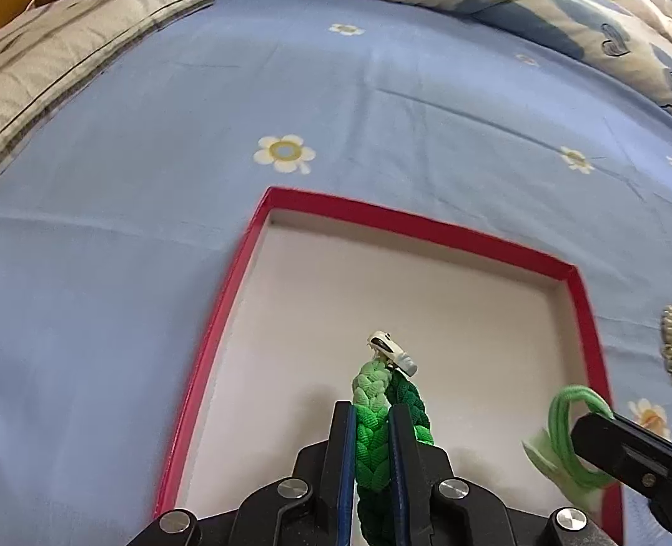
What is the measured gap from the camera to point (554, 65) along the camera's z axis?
1.874 ft

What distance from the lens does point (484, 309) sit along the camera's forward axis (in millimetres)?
226

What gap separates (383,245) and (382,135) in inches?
5.03

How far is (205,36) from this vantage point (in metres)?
0.424

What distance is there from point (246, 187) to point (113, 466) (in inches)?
7.62

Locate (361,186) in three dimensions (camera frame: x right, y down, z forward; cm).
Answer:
(1.8, -6.4, 27.8)

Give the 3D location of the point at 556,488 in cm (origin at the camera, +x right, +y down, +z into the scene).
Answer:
(11.7, 11.4, 15.8)

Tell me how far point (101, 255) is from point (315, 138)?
186 millimetres

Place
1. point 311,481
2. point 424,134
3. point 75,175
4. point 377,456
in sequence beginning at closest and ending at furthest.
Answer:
point 311,481
point 377,456
point 75,175
point 424,134

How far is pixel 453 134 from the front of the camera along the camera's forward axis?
34.1cm

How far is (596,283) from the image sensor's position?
25.9cm

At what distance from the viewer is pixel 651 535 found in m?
0.136

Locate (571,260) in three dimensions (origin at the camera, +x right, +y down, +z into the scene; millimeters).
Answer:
(188, -14, 268)

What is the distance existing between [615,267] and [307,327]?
10.71 inches

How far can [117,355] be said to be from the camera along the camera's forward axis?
0.176 metres

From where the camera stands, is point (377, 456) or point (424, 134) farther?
point (424, 134)

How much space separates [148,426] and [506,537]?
0.160 metres

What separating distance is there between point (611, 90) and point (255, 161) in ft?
2.441

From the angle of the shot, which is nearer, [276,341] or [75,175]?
[276,341]

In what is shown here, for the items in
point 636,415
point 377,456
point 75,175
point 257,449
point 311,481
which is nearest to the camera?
point 311,481

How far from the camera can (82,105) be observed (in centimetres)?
31.5

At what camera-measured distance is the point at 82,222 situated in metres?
0.226
